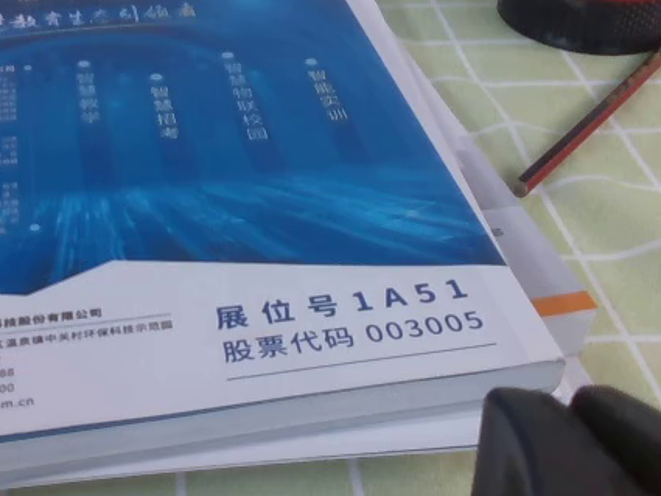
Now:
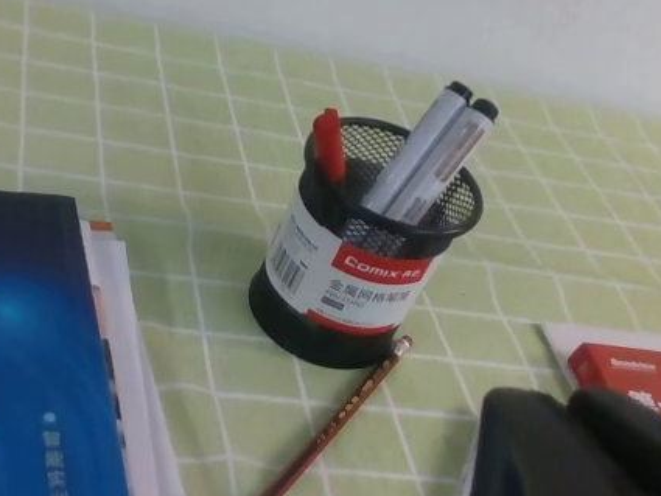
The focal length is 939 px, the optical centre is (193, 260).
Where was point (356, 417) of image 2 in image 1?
[648, 87]
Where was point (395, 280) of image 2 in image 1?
out of view
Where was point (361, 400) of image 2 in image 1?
[650, 69]
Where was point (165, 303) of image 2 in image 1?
[408, 24]
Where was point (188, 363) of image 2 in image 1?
[444, 63]
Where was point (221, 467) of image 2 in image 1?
[502, 133]
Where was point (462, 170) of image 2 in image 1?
out of view
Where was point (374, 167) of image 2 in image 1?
out of view
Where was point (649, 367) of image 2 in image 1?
out of view
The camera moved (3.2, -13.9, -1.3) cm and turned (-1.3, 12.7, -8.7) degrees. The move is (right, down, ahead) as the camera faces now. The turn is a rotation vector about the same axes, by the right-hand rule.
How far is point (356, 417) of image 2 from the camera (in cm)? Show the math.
Same point in image 1: (648, 87)
Lens distortion: small
With the camera's turn undone = (648, 87) rotated by (1.3, -12.7, 8.7) degrees = (434, 130)
Shift in y = 130 - 417 = -287 px
Pixels from centre = 130 - 260 = -130 px
Depth = (focal length * move down - pixels from centre * move ahead) / shift = (939 * (-13.9) - (-130) * (-1.3)) / (-287) = (-13052.1 - 169) / (-287) = -13221.1 / (-287) = 46.1 cm
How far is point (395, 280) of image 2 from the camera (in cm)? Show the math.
Same point in image 1: out of view, so can't triangulate
Estimated depth ≈ 44.8 cm
